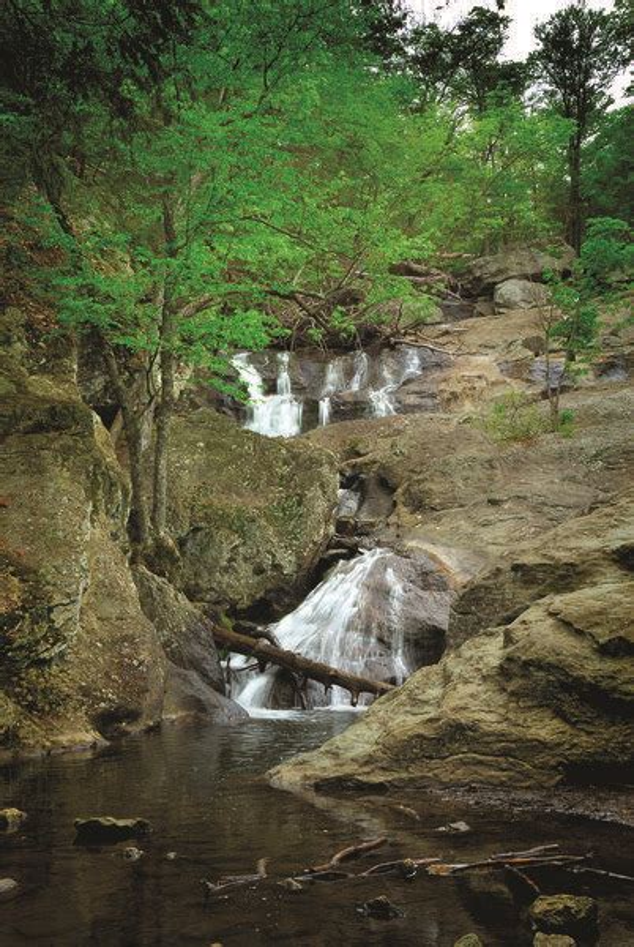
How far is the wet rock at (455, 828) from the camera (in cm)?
393.4
